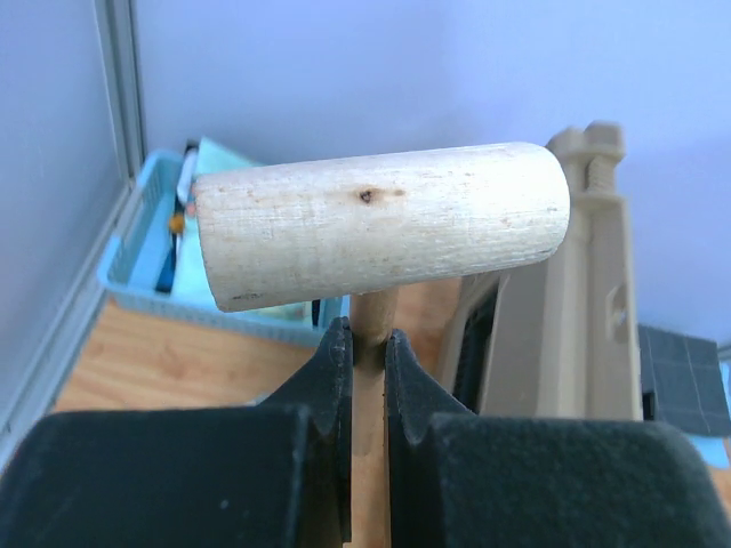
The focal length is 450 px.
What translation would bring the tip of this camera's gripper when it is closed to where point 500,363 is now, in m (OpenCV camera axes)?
(0.098, 0.046, 0.188)

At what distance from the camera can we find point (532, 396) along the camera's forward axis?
0.28 metres

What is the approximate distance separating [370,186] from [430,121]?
50.3cm

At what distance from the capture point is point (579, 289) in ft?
1.01

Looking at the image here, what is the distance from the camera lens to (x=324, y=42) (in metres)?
0.49

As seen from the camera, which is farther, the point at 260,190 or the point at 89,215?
the point at 89,215

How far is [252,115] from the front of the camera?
58.1 cm

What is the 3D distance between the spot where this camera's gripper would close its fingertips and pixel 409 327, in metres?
0.57

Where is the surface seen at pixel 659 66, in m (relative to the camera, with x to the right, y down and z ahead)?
(0.304, -0.224, 0.467)

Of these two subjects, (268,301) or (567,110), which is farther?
(567,110)

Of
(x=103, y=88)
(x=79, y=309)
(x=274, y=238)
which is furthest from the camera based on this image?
(x=79, y=309)

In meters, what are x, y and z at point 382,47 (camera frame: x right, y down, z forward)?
(0.010, -0.252, 0.484)

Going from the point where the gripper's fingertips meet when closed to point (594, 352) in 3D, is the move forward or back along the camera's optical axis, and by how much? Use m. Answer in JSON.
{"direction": "forward", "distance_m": 0.130}

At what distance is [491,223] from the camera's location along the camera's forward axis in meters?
0.10

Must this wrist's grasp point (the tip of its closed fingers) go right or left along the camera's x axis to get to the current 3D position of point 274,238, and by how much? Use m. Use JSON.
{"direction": "left", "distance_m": 0.019}

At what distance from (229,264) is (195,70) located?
54.2 cm

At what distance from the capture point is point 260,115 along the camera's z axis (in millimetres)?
580

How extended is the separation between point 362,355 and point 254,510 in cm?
8.3

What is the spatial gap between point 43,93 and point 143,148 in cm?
24.0

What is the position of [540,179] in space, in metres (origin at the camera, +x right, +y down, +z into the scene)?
(0.038, -0.022, 0.101)

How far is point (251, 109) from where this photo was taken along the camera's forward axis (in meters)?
0.57

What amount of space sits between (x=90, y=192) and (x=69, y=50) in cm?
19.3

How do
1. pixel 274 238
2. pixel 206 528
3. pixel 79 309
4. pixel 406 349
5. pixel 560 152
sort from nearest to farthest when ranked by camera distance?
pixel 206 528
pixel 274 238
pixel 406 349
pixel 560 152
pixel 79 309

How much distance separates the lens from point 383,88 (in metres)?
0.53

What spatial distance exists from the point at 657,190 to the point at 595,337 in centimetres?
44.0

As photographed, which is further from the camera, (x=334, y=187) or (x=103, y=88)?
(x=103, y=88)

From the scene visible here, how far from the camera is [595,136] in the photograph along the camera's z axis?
0.39 m
